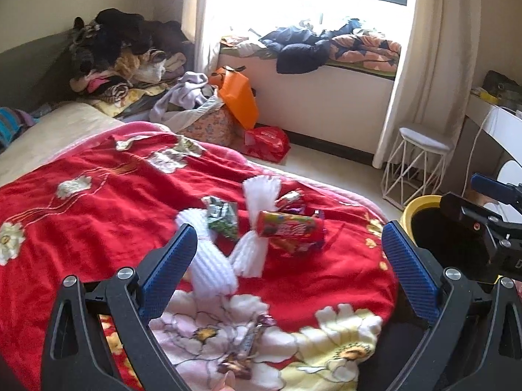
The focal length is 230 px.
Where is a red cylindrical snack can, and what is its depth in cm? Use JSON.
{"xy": [272, 225], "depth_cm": 27.5}
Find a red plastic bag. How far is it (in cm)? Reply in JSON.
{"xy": [267, 144], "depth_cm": 156.1}
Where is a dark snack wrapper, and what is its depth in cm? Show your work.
Position in the image: (222, 213)
Edges: (206, 219), (237, 217)
Apparent span = √((237 - 206)² + (219 - 217)²) = 31 px
Actual span ≈ 4.4 cm
Depth = focal length × actual span / apparent span = 230 × 4.4 / 31 = 32.6 cm
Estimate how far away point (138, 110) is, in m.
1.360
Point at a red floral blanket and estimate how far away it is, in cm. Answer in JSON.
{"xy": [113, 200], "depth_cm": 33.0}
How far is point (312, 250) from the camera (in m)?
0.316
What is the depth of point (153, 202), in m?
0.346
